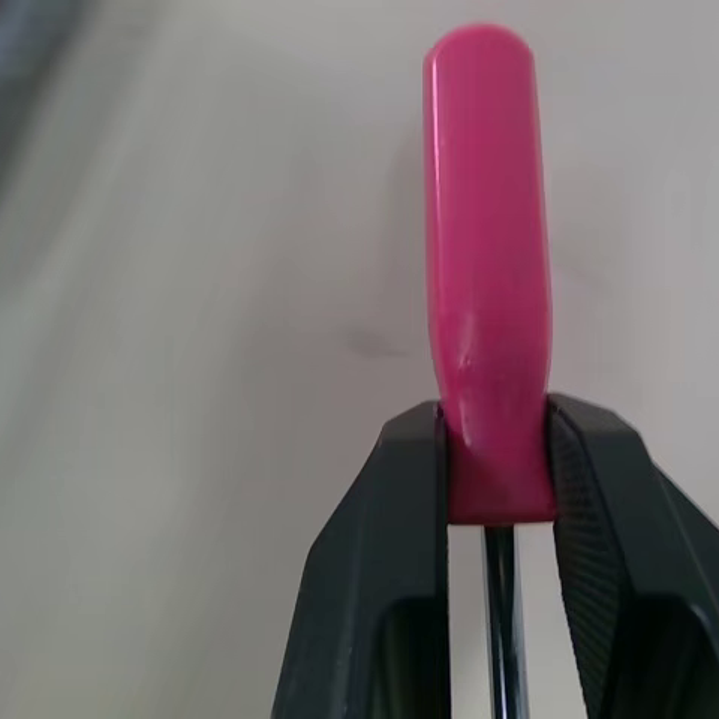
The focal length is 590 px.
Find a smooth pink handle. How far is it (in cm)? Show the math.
Location: (487, 268)
Edge pixels: (427, 278), (546, 273)
Size in pixels = √((546 − 427)² + (278 − 273)²) = 119 px
Real size ≈ 1.9 cm
Depth = focal length × real size / size in pixels = 590 × 1.9 / 119 = 9.4 cm
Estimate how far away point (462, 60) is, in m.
0.100
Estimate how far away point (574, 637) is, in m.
0.078
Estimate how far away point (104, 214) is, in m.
0.164
